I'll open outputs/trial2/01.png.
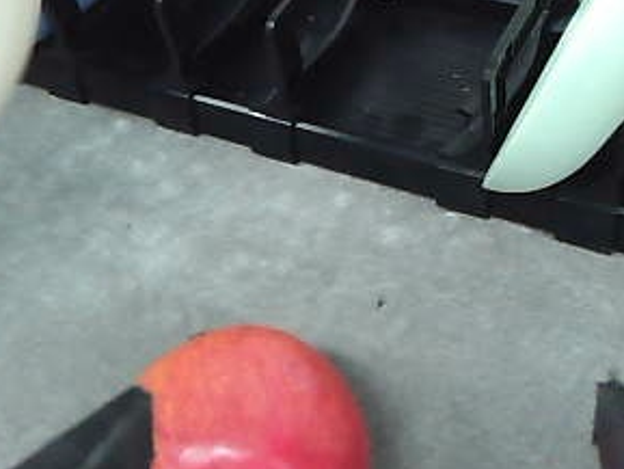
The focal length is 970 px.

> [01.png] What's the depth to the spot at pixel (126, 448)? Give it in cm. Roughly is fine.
11
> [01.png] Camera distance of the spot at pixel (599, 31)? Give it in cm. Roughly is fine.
25
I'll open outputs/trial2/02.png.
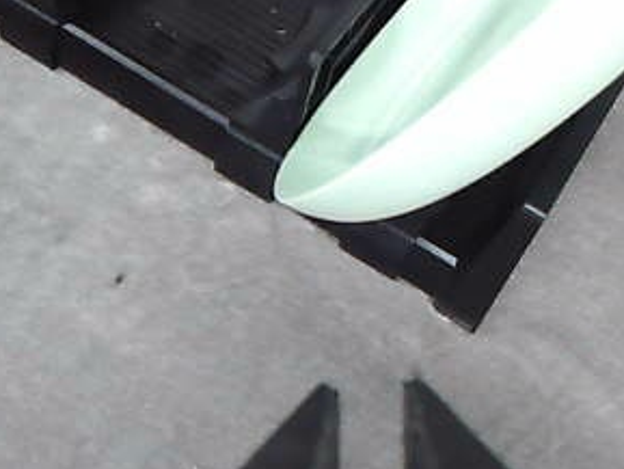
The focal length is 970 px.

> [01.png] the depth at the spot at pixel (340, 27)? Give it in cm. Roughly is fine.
45
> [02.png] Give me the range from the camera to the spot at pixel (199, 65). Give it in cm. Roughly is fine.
35
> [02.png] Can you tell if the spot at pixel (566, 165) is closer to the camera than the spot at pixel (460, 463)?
nope
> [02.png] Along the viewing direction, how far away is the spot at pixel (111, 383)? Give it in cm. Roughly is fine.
30
